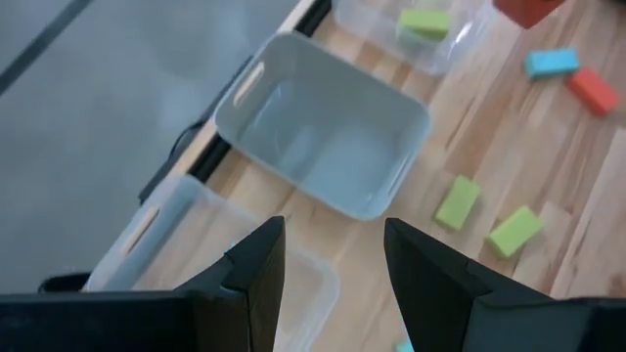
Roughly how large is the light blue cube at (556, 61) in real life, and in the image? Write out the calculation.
Actual size ≈ 6.7 cm
Edge pixels: (524, 66), (577, 58)
Size in pixels = √((577 - 524)² + (66 - 58)²) = 54 px
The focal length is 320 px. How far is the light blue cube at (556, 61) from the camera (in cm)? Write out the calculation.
Depth = focal length × actual size / size in pixels = 320 × 6.7 / 54 = 39.7 cm
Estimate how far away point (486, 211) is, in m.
0.373
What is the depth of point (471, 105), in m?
0.409
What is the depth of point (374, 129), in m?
0.389
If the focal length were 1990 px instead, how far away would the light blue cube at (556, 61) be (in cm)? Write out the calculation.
Depth = focal length × actual size / size in pixels = 1990 × 6.7 / 54 = 246.9 cm
